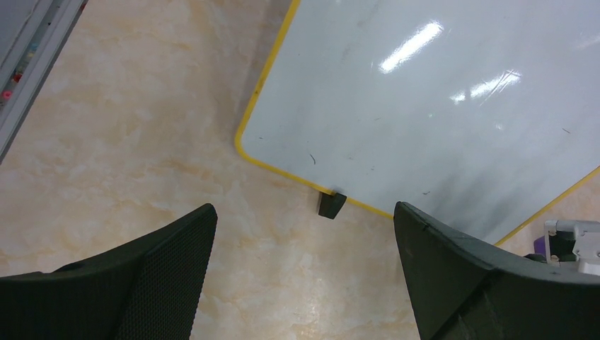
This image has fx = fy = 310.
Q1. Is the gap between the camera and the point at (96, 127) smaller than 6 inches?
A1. no

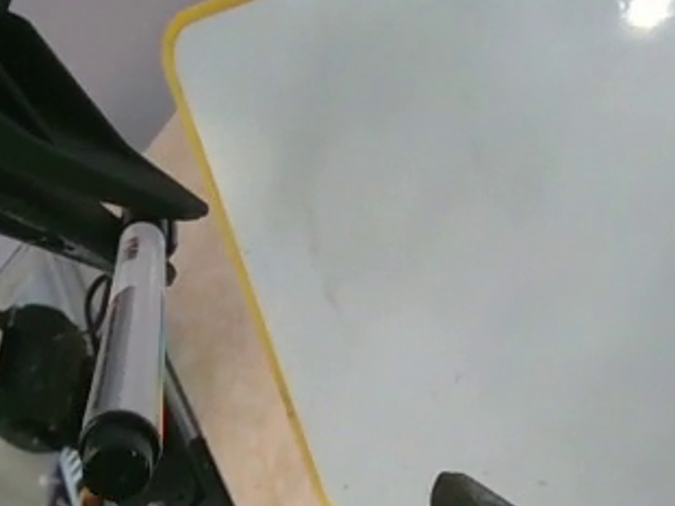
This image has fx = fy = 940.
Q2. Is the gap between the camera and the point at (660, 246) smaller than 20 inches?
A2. yes

